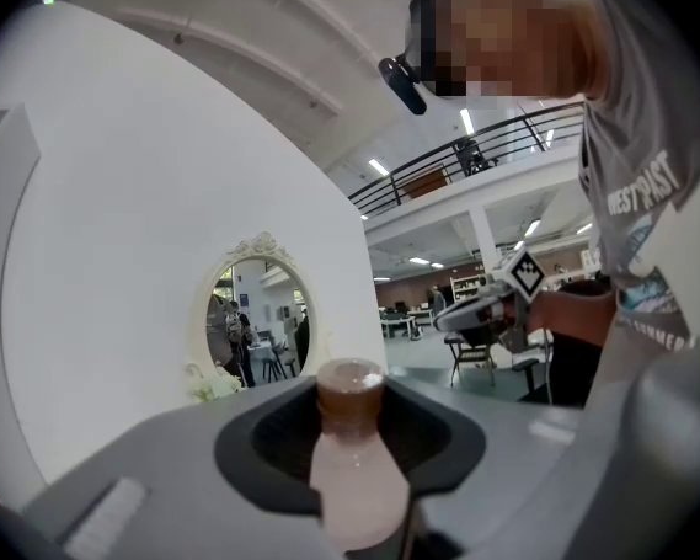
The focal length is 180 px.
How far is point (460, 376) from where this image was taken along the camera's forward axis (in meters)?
2.45

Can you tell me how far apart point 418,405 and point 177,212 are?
0.85 metres

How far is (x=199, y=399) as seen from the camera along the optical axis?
14.83 inches

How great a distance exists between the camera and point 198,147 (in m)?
0.58

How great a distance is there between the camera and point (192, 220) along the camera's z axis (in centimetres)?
55.0

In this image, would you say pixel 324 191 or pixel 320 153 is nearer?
pixel 324 191

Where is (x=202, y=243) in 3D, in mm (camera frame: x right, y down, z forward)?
(-544, -139, 568)

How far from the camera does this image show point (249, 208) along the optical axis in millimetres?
744

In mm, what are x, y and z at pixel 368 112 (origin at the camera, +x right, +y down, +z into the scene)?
(548, -4575, 4075)

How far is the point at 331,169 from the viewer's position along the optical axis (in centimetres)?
540.1

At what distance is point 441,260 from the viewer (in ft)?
21.92

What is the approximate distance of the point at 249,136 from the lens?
0.82 m

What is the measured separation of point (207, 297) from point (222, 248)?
0.679ft

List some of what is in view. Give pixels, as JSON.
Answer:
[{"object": "bottle", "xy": [356, 474]}]

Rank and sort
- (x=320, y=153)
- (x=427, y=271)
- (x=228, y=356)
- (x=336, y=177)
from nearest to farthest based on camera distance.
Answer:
1. (x=228, y=356)
2. (x=320, y=153)
3. (x=336, y=177)
4. (x=427, y=271)

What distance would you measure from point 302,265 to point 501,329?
800 millimetres

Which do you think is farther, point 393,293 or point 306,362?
point 393,293

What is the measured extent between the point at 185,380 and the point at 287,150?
1.33 m
